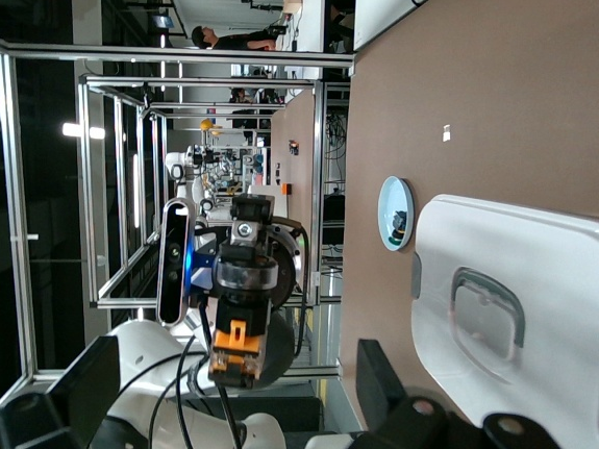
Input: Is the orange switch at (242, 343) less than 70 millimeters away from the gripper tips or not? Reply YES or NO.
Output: NO.
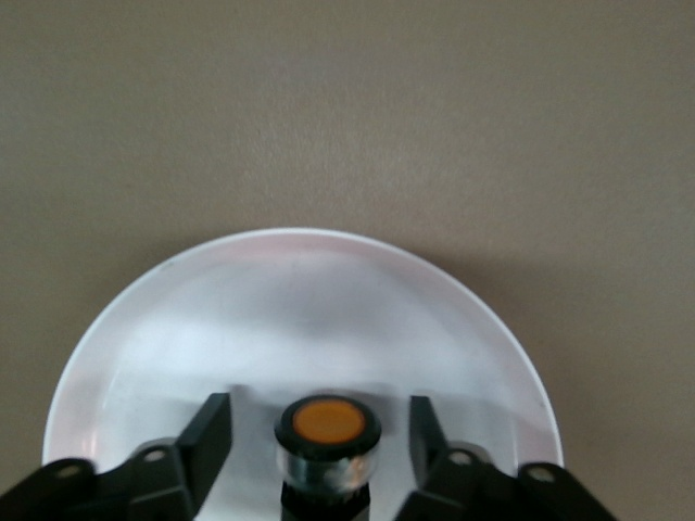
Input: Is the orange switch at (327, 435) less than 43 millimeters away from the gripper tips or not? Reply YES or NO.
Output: YES.
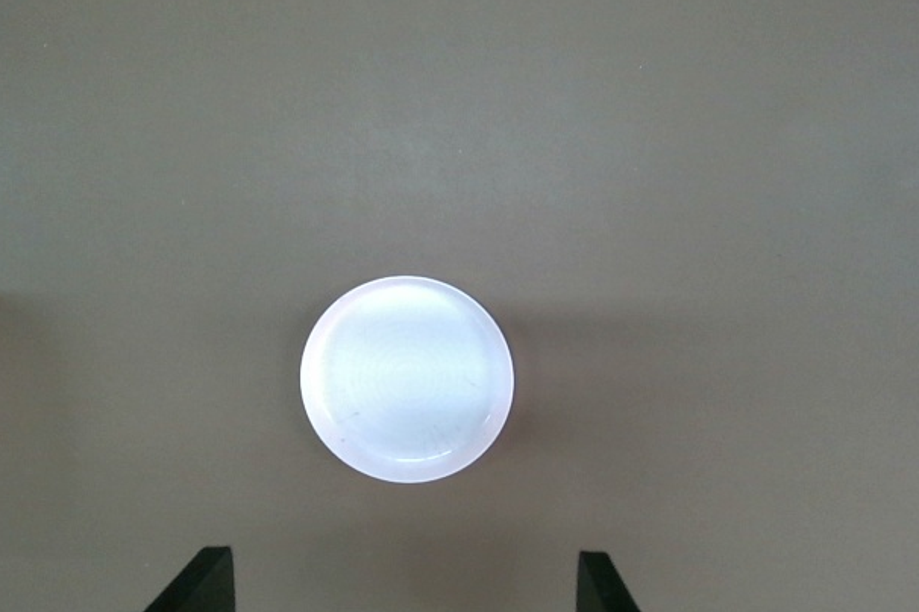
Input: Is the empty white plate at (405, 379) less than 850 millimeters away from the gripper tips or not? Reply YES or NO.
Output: YES.
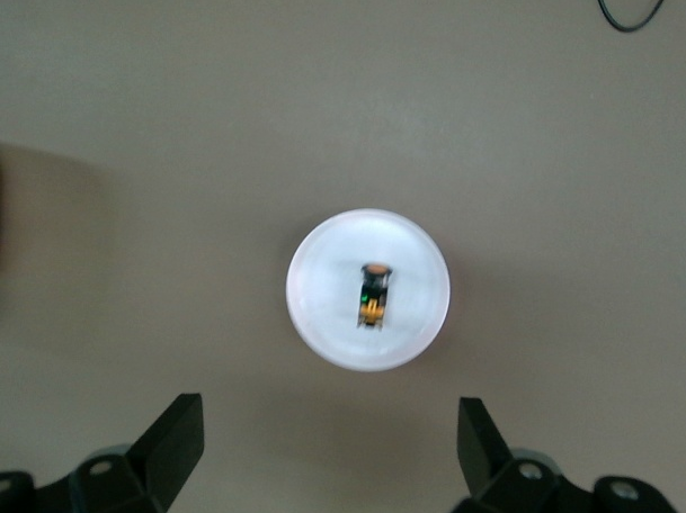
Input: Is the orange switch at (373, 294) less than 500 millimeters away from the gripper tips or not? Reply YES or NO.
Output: YES.
